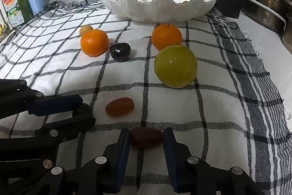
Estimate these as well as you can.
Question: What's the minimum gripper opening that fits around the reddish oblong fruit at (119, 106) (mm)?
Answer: 18 millimeters

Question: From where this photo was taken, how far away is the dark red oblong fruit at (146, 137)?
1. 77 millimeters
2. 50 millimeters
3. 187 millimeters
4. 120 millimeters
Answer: 4.

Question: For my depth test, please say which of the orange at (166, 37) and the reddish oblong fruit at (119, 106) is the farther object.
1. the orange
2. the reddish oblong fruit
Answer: 1.

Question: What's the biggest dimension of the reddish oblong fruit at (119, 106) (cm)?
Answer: 3.0 centimeters

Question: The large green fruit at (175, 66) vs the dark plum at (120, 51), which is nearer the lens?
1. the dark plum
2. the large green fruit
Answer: 2.

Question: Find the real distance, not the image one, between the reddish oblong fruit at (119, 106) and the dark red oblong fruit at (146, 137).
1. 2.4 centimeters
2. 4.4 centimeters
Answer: 2.

